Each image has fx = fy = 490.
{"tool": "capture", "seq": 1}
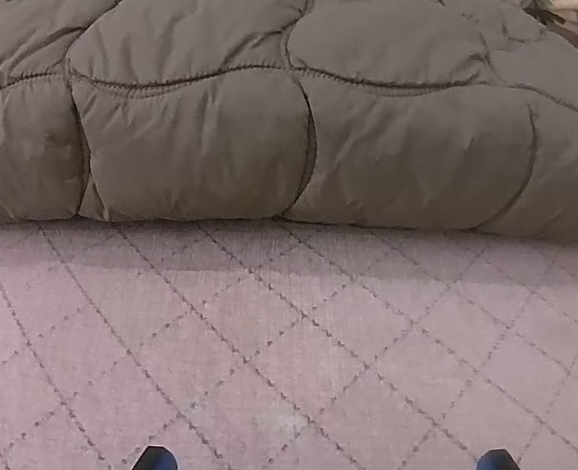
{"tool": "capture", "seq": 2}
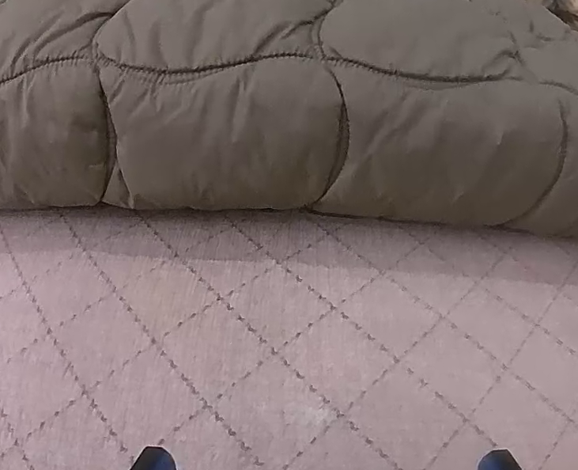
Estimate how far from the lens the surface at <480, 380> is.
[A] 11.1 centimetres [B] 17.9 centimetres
[B]

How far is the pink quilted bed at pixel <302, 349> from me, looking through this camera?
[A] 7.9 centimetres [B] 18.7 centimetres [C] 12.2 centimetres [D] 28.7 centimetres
[B]

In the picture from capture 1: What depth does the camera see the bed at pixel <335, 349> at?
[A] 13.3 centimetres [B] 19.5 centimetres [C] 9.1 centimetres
[B]

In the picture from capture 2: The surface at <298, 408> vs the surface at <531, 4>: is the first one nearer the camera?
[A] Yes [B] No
[A]

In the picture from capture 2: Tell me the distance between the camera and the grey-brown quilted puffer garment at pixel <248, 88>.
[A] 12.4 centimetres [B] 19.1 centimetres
[B]

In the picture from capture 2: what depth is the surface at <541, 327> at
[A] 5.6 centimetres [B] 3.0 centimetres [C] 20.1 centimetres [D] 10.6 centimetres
[C]

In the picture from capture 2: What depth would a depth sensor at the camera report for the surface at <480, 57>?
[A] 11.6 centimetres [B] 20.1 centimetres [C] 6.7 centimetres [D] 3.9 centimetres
[B]

